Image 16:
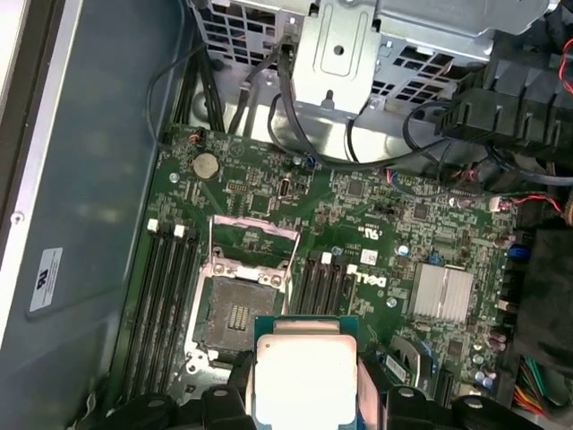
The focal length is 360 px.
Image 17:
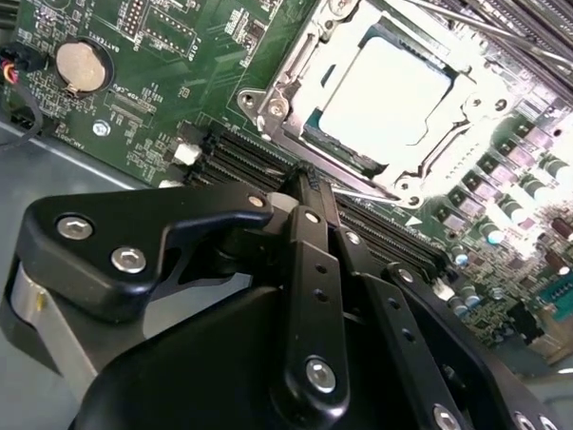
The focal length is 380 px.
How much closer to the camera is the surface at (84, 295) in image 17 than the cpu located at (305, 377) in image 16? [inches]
3.2 inches

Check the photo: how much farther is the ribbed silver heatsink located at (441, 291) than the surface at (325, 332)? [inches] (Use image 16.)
around 5.2 inches

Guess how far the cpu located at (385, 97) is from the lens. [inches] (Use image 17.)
around 6.1 inches

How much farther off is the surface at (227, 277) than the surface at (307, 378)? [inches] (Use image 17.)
around 2.0 inches

